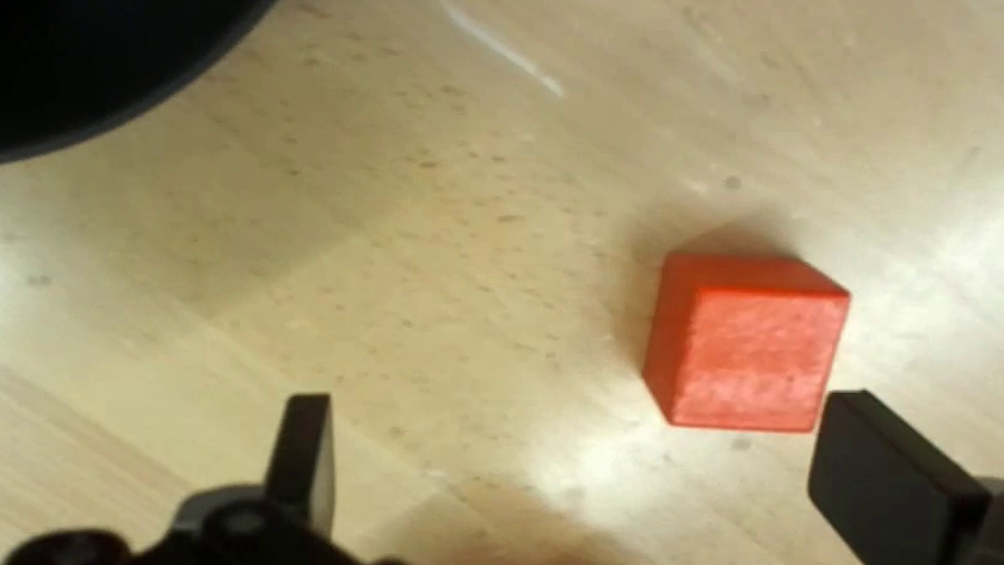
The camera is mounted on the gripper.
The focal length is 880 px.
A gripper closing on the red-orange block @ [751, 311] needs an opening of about 0.04 m.
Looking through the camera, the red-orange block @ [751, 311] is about 0.20 m away.
